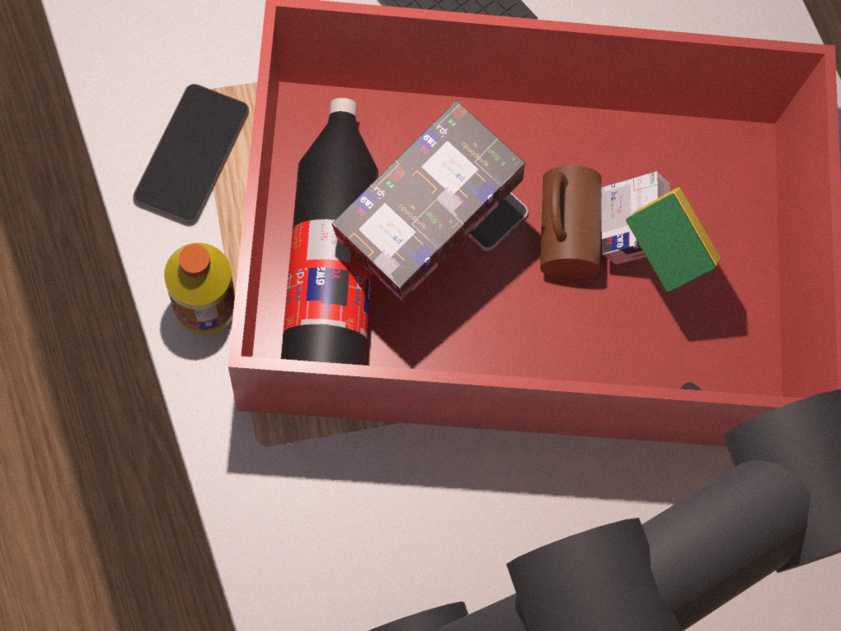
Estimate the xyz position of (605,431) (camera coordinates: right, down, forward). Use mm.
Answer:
(196, 123, 1478)

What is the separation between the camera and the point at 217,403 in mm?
1483

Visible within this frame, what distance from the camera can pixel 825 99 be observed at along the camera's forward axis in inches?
57.54

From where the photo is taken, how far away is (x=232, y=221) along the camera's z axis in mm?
1546

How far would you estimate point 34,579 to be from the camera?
7.629ft

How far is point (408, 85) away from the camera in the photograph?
5.231 ft

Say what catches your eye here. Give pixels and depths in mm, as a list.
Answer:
- mug (571, 223): 1505 mm
- sponge (673, 240): 1435 mm

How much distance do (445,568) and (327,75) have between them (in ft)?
1.851

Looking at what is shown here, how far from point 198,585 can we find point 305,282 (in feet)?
3.450

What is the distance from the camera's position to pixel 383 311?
5.005 feet

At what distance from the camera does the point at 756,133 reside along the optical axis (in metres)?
1.627

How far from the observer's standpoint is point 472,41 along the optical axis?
58.71 inches

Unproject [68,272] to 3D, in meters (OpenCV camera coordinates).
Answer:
(-0.627, -0.077, 2.495)

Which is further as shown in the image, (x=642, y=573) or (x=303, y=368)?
(x=303, y=368)

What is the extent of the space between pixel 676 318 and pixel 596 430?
16.9cm

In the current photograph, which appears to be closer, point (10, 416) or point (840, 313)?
point (840, 313)

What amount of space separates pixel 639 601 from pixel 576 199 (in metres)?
0.598
